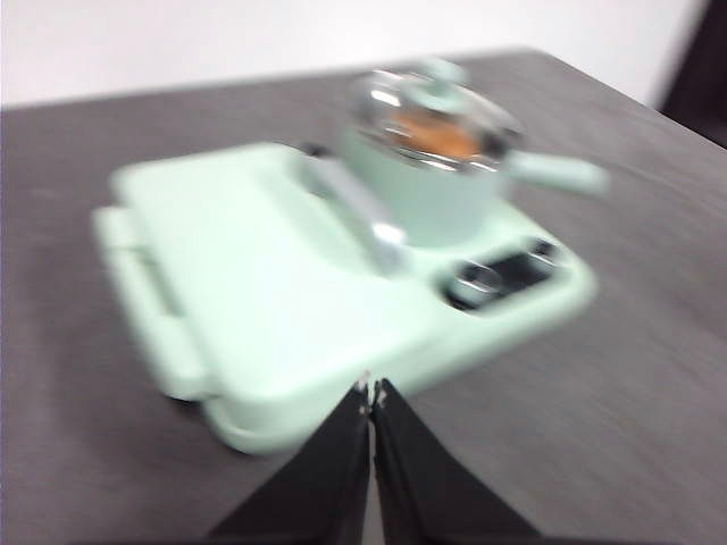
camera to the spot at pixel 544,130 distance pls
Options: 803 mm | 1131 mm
803 mm
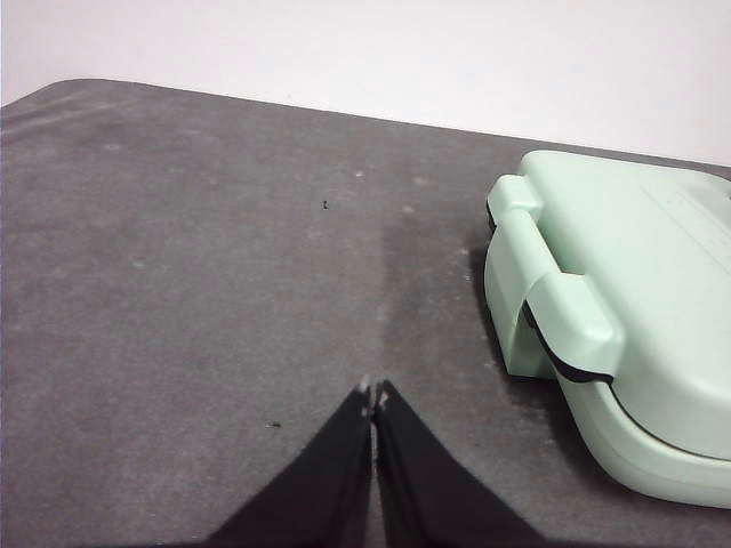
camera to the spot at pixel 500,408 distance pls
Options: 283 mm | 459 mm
283 mm
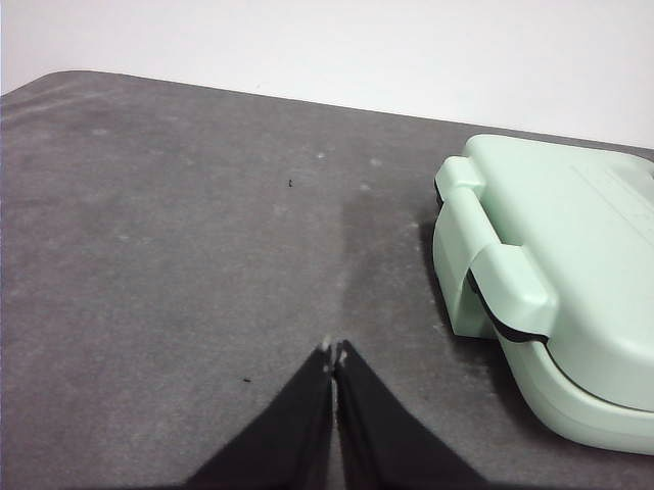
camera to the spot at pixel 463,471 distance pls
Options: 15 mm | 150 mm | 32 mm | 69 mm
69 mm
